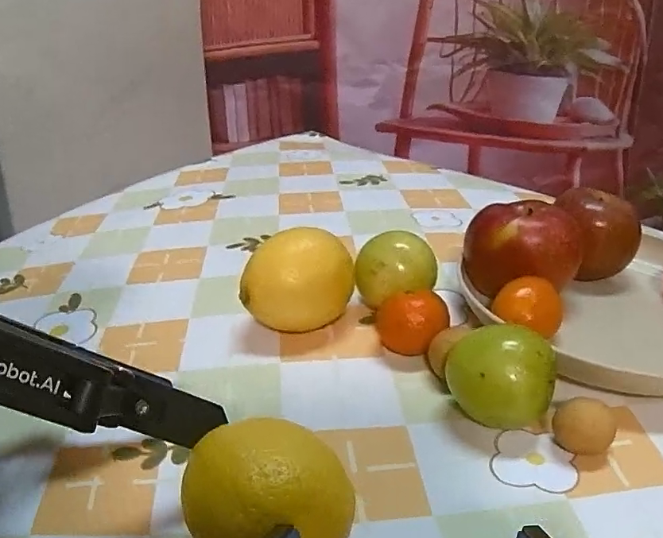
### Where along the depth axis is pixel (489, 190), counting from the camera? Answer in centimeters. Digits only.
55.0

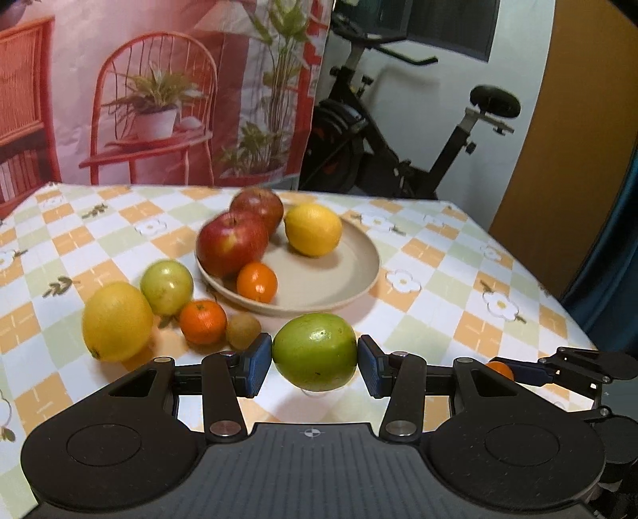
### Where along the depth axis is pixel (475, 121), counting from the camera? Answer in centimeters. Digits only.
88.5

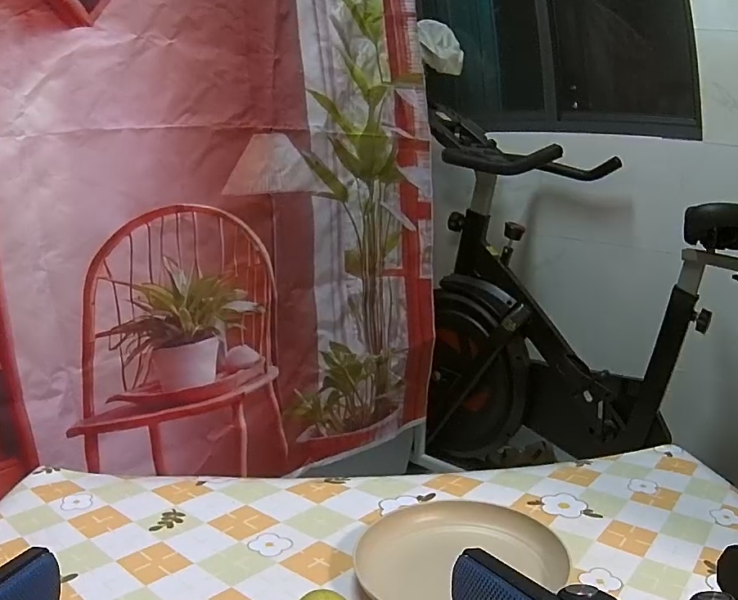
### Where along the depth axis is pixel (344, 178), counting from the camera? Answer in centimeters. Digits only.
131.5

